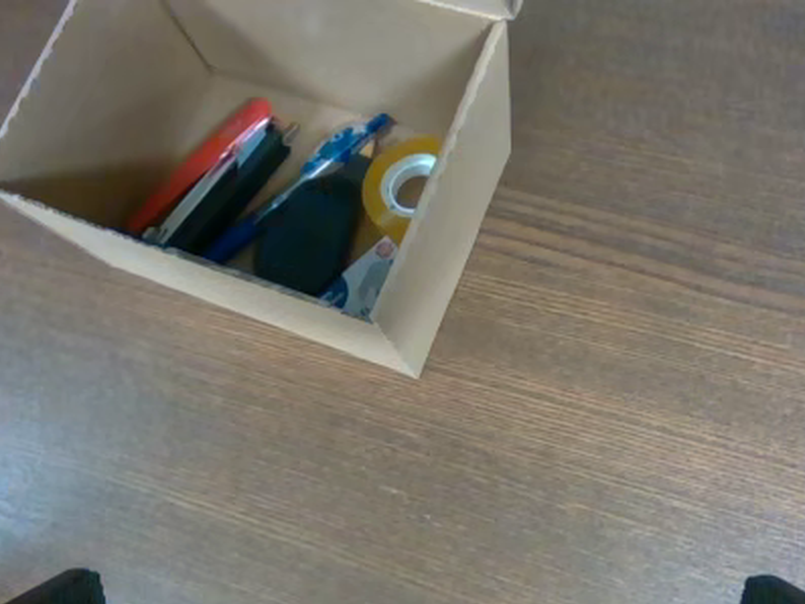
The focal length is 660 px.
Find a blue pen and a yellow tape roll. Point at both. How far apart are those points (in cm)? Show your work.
Blue pen: pixel (337, 151), depth ≈ 35.5 cm
Yellow tape roll: pixel (404, 163), depth ≈ 34.1 cm
Gap across the image ≈ 3.8 cm
Depth gap = 35.5 - 34.1 = 1.4 cm
Straight-line distance = sqrt(gap across the image^2 + depth gap^2) = sqrt(3.8^2 + 1.4^2) = 4.0 cm
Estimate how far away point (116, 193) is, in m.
0.352
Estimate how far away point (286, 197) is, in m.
0.356
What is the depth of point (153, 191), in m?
0.378
